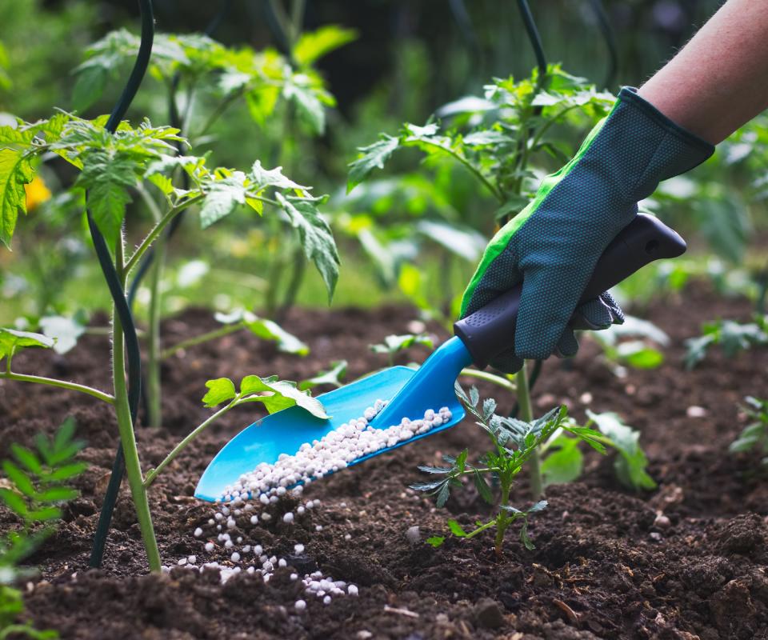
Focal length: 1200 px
Input: How far back from the lens is the plant stem located at (129, 427), in millimeters?
Output: ~617 millimeters.
Input: Report the longest visible dimension of the blue trowel. Measure in millimeters.
Output: ~313 millimeters.
Input: Need the black handle grip's length. Measure in millimeters.
Output: ~135 millimeters.
